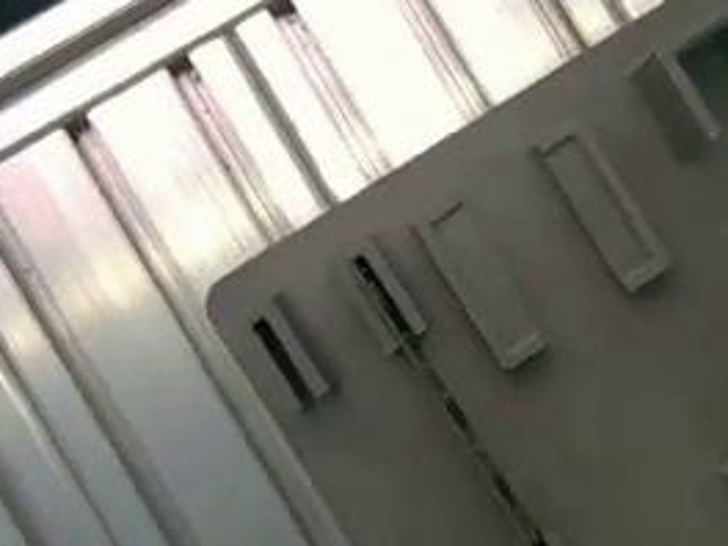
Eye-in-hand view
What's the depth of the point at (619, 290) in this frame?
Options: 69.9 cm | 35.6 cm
35.6 cm
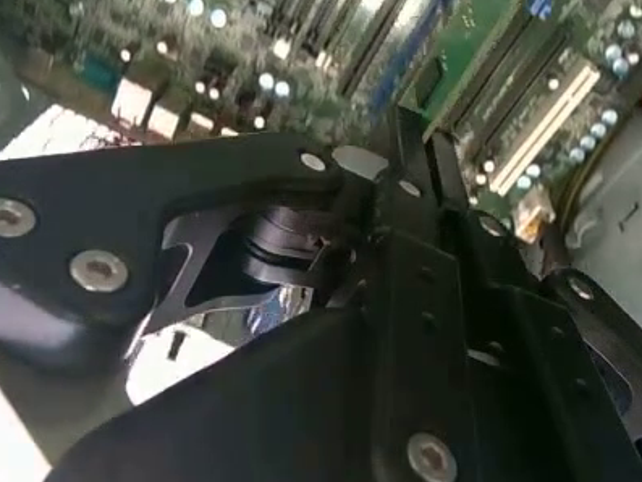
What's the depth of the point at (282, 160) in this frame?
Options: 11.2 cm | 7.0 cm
11.2 cm
